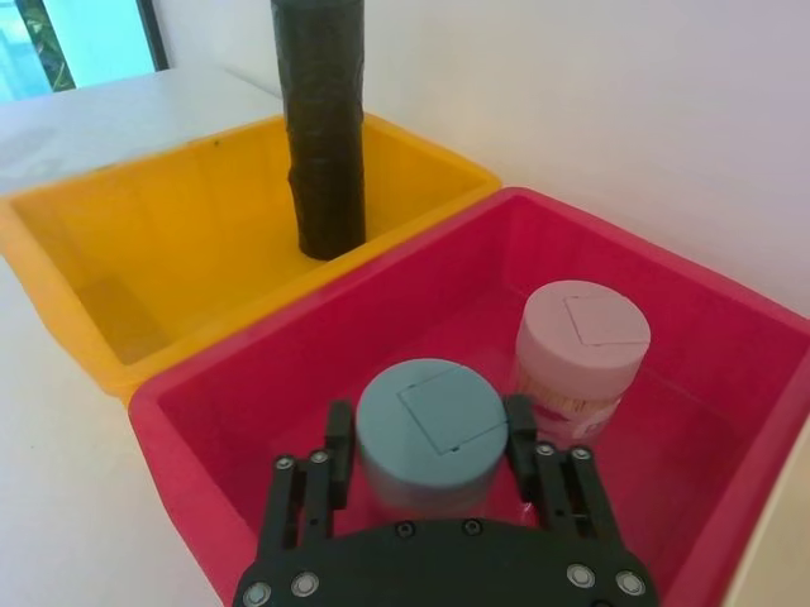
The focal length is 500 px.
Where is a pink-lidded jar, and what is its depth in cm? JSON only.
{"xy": [584, 335], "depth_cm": 19.4}
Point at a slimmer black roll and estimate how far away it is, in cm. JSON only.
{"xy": [319, 32], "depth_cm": 24.9}
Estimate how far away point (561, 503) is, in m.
0.132
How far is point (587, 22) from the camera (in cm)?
29.9
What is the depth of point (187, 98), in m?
0.570
